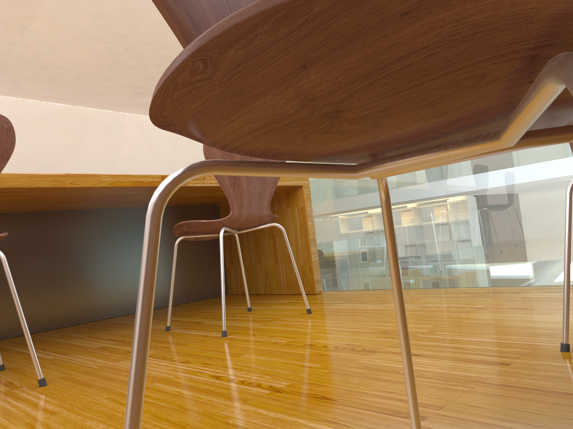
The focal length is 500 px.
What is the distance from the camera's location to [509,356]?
3.36 feet

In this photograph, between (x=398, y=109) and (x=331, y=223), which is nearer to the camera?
(x=398, y=109)

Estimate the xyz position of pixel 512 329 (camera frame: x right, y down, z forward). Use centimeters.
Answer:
(57, 29, 126)

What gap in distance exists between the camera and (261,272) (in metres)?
2.80

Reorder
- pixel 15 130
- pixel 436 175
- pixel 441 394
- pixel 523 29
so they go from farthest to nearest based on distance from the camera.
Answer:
pixel 15 130 → pixel 436 175 → pixel 441 394 → pixel 523 29

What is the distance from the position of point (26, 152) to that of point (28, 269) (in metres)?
6.09

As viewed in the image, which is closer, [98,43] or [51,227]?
[51,227]

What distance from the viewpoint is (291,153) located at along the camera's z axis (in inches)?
14.1

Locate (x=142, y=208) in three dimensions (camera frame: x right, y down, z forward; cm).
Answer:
(-78, -3, 269)

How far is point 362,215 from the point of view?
245 centimetres

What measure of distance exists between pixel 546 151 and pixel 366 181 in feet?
2.66

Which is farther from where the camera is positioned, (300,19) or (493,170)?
(493,170)

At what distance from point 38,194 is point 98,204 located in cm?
55

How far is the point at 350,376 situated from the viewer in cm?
101

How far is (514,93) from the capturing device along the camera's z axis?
0.86 feet

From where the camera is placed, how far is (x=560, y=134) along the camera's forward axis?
13.2 inches

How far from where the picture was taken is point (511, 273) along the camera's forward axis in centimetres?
199

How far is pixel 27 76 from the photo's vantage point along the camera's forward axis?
6.86 metres

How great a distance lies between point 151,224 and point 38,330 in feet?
7.30

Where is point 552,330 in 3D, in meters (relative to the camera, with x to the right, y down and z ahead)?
(0.64, 0.28, 1.20)

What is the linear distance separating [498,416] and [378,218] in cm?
169

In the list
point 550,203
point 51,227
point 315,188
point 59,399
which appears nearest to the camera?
point 59,399
